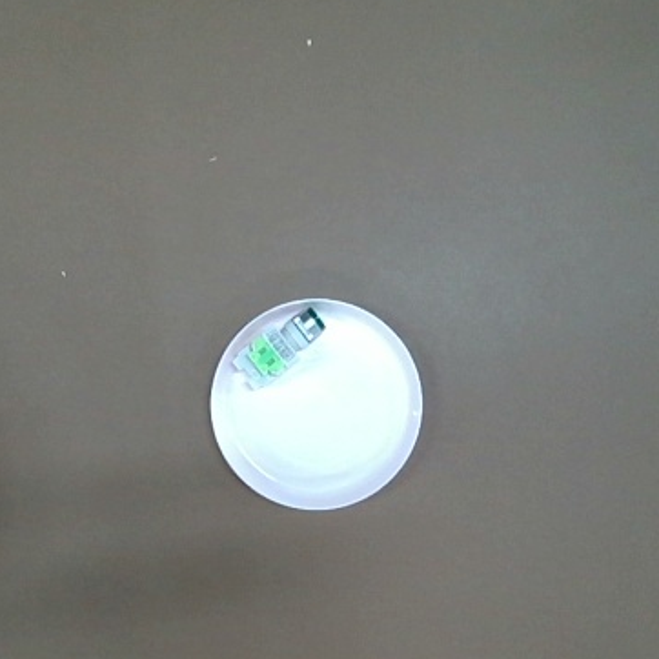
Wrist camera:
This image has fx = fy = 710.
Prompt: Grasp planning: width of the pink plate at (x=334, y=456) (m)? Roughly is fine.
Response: 0.19 m.

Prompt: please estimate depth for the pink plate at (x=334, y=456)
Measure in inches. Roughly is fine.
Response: 25 in.

